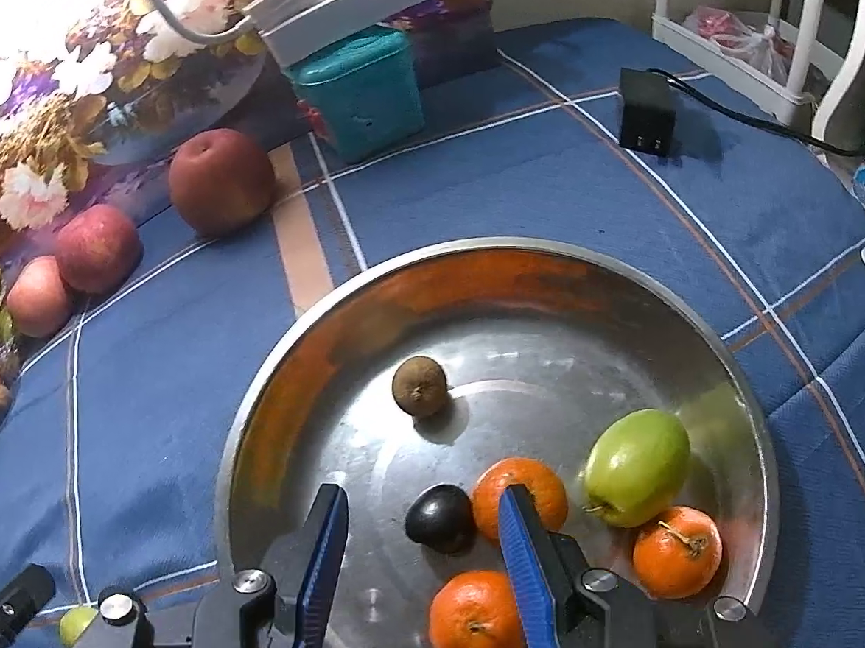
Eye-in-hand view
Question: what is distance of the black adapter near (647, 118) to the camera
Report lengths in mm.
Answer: 237 millimeters

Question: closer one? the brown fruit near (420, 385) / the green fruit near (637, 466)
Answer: The green fruit

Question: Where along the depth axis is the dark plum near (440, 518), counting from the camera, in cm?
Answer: 17.0 centimeters

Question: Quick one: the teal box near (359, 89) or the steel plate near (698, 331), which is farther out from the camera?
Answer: The teal box

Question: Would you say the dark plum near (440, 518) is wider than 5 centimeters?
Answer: No

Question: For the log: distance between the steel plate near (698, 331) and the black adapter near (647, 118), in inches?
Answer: 6.7 inches

